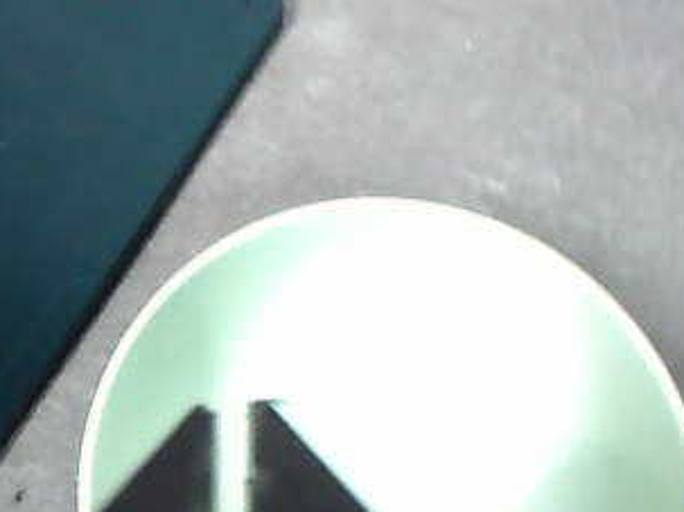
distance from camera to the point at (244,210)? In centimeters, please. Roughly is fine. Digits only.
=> 32
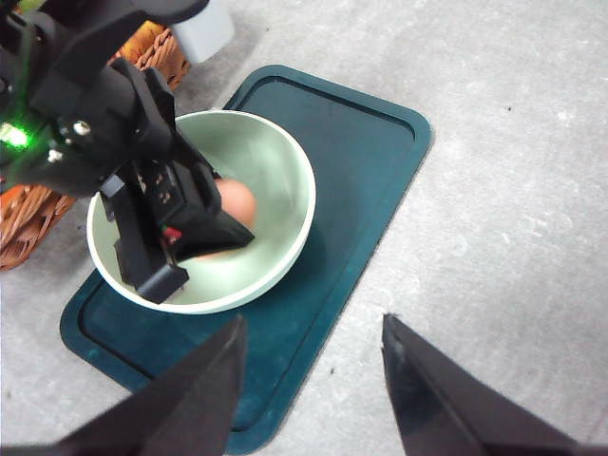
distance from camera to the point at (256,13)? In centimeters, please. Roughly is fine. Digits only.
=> 41
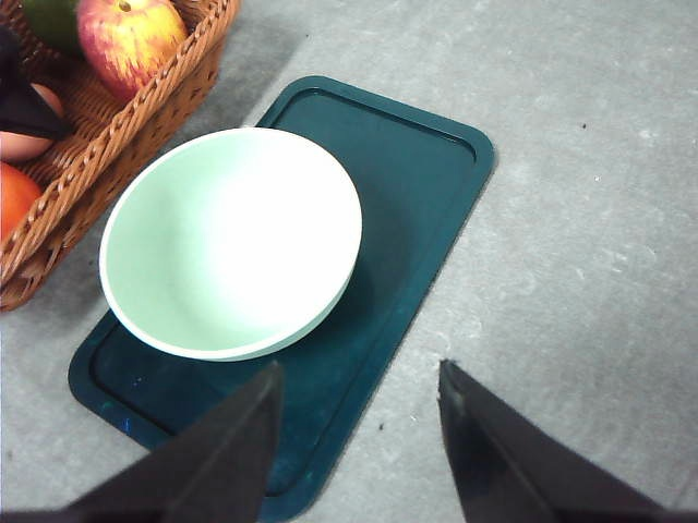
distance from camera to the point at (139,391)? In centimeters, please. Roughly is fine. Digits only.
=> 28
